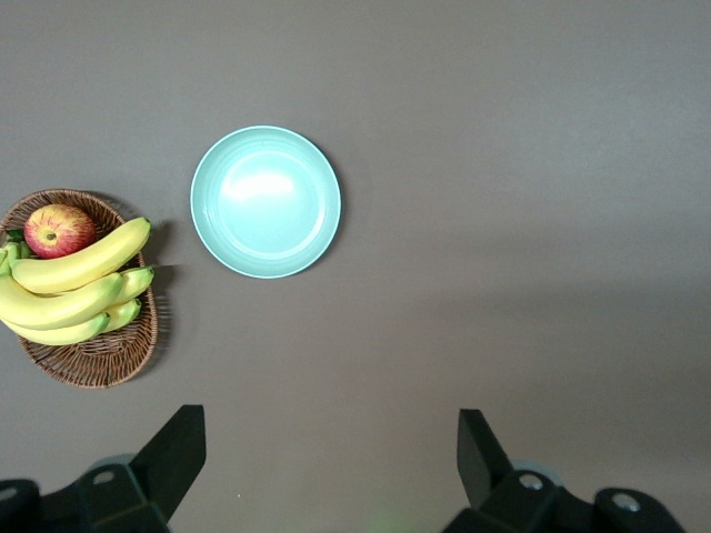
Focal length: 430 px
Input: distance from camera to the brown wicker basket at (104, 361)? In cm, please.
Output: I'd estimate 61.7 cm.
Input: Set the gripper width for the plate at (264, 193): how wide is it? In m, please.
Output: Maybe 0.196 m.
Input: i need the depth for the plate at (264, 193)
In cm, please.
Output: Its depth is about 57.8 cm.
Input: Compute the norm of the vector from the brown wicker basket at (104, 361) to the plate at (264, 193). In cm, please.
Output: My estimate is 33.8 cm.
